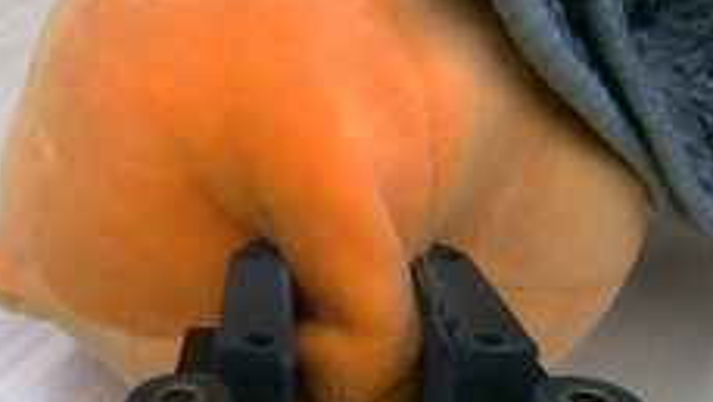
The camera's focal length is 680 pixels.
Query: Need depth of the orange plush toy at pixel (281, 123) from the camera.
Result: 8.6 centimeters
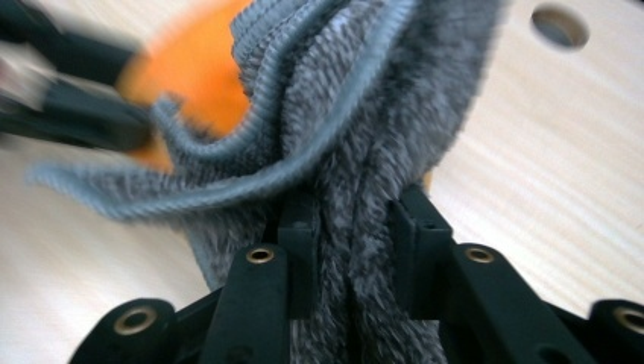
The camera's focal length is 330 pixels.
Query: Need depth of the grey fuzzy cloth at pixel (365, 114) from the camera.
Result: 9.0 centimeters
